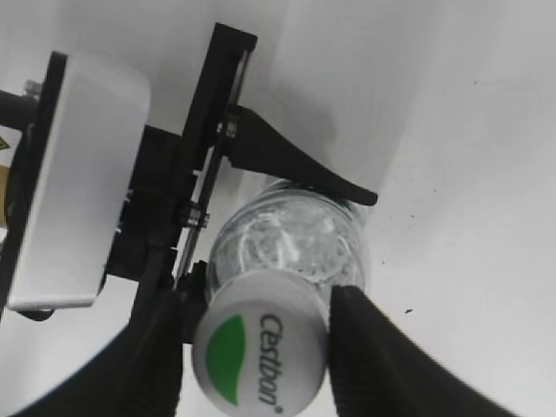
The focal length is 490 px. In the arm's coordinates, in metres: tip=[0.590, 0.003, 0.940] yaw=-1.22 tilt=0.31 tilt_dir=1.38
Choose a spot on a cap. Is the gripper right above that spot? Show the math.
Cap: at (259, 361)
Spot straight below the gripper: (256, 323)
Error right in the image ≈ 0.005 m
Error up in the image ≈ -0.002 m
Image right, in the arm's axes = (cos(yaw), sin(yaw)) = (cos(-1.22), sin(-1.22)) = (0.344, -0.939)
Image up, in the arm's axes = (-sin(yaw), cos(yaw)) = (0.939, 0.344)
Move = error right × image right + error up × image up = 0.005 × (0.344, -0.939) + (-0.002) × (0.939, 0.344) = (0.000, -0.005) m
New position = tip + move = (0.590, 0.003) + (0.000, -0.005) = (0.590, -0.002) m
Length of the move = √(0.000² + (-0.005)²) = 0.005 m
Lined up (within 0.02 m)? 0.005 < 0.02, so yes
